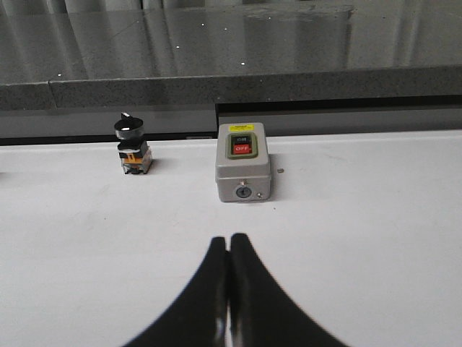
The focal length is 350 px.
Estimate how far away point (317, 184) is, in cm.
41.2
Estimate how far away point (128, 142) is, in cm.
42.8
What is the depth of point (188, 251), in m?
0.336
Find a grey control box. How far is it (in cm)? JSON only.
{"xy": [242, 169], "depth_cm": 36.8}
